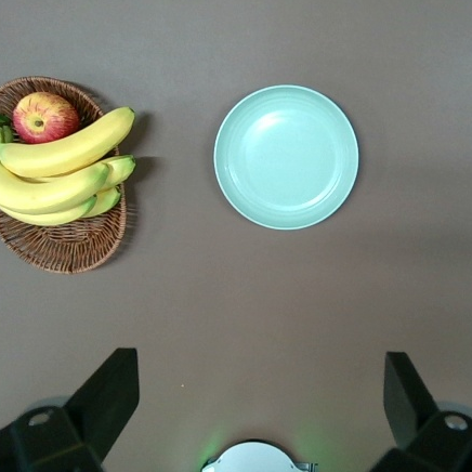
Q1. distance camera the plate
Give it in inches. Leave out the unit.
A1. 23.4

Q2. Quick check: width of the plate? Give it in inches. Leave out the unit.
A2. 7.8

